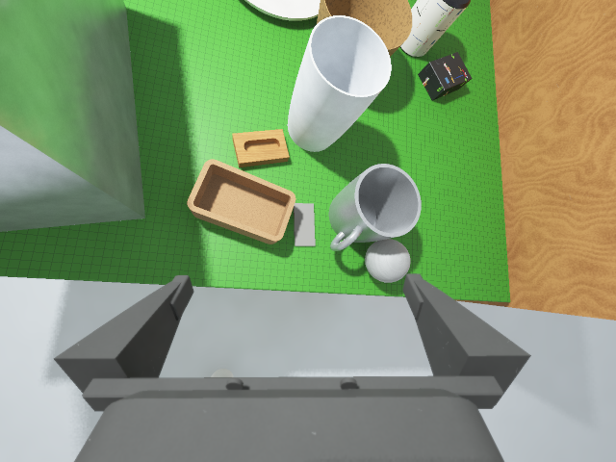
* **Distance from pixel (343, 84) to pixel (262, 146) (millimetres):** 151
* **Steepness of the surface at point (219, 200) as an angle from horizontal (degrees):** 0
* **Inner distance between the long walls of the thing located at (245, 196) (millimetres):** 61
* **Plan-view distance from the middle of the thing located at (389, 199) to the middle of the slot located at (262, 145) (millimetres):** 182
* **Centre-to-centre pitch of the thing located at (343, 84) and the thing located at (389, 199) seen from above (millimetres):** 162
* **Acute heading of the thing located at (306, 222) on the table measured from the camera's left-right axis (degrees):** 88
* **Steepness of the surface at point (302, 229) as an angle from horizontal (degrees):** 0
